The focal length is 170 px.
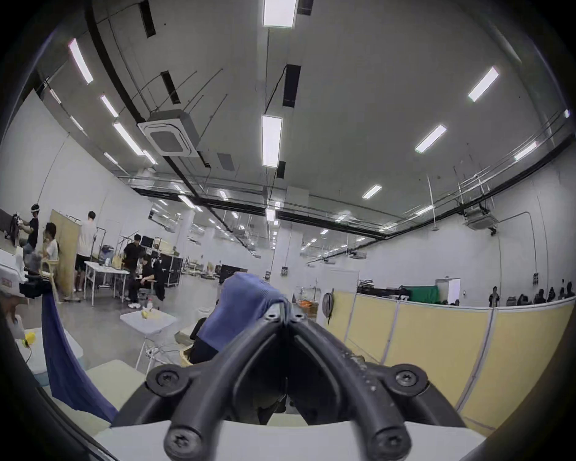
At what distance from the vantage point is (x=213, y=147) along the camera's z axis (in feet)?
17.499

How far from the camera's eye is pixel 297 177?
656.9 cm

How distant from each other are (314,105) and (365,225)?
213.66 inches

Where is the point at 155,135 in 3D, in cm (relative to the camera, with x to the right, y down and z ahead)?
(-235.1, -167.6, 217.3)

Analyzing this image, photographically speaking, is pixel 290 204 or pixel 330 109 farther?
pixel 290 204

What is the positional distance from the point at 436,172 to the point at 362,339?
5780mm

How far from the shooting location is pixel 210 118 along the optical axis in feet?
13.273

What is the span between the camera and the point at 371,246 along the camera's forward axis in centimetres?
834.4

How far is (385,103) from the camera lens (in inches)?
110.99

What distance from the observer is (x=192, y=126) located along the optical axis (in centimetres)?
236.1

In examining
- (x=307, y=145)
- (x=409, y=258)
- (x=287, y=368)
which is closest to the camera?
(x=287, y=368)

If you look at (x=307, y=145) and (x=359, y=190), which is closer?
(x=307, y=145)

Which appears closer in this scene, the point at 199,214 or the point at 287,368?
the point at 287,368

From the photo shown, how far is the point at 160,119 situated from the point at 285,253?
5.748 meters

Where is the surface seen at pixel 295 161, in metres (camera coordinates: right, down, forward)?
(0.240, -2.381, 5.678)

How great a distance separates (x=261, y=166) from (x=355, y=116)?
3720mm

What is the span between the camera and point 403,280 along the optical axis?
236.91 inches

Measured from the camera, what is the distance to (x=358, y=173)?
5566 millimetres

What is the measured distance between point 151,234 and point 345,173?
7.780 metres

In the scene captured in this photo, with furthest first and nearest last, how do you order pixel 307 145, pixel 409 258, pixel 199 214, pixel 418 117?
pixel 199 214 > pixel 409 258 > pixel 307 145 > pixel 418 117

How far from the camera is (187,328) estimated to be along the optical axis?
73.04 inches

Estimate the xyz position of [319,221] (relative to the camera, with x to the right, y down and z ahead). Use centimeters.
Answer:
(119.0, -32.4, 648.0)

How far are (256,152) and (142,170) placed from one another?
609.2 centimetres
